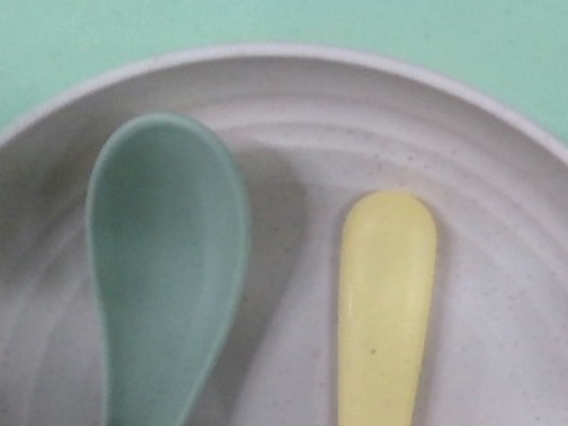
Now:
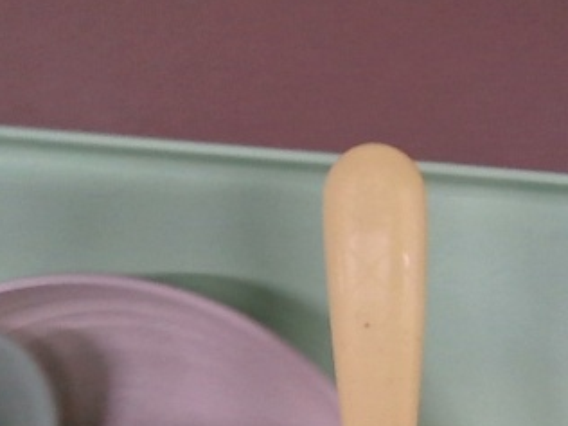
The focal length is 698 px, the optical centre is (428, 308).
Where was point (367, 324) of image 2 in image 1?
moved
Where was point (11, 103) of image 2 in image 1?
out of view
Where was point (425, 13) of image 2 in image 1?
out of view
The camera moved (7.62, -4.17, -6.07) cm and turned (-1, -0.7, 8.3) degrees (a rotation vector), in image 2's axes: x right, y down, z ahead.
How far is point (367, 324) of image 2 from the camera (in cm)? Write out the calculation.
In image 1: it moved, so can't triangulate
Depth ≈ 13.1 cm
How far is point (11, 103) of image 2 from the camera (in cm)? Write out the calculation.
In image 1: out of view, so can't triangulate
Depth ≈ 22.1 cm
